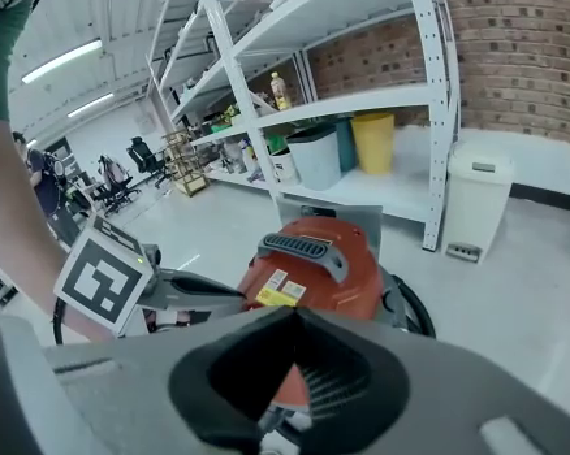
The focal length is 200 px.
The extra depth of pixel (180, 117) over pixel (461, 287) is 68.5 inches.
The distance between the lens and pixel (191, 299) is 7.3 inches.
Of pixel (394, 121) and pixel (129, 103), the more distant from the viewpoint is pixel (129, 103).
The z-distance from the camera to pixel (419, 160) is 36.4 inches.
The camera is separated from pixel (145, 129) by 200.1 inches.
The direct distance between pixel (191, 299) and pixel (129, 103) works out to 293.0 inches.
